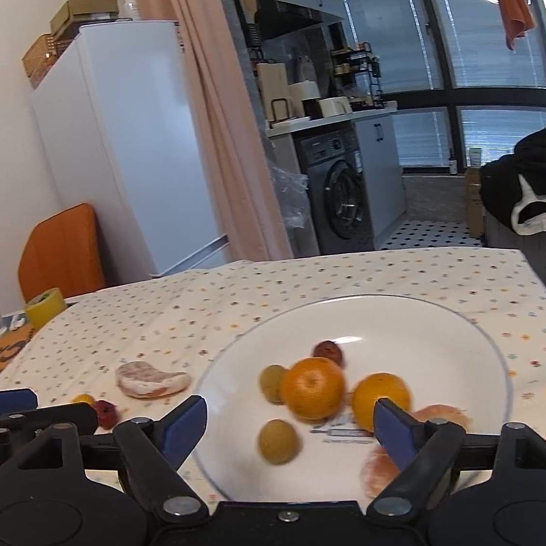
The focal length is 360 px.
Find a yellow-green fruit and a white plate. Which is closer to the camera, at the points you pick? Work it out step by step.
Yellow-green fruit: pixel (279, 443), depth ≈ 21.0 cm
White plate: pixel (444, 358), depth ≈ 24.0 cm
Compare the depths: 21.0 < 24.0
Closer: yellow-green fruit
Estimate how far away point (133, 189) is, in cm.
94.2
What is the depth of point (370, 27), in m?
2.045
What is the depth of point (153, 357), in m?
0.370
